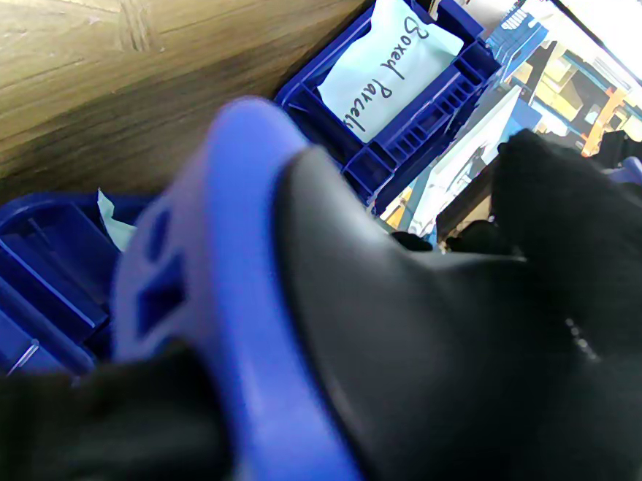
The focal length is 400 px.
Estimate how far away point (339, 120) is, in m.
0.388
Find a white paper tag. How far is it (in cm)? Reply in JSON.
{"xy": [397, 58], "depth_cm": 40.0}
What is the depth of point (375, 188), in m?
0.385
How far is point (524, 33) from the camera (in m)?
1.069
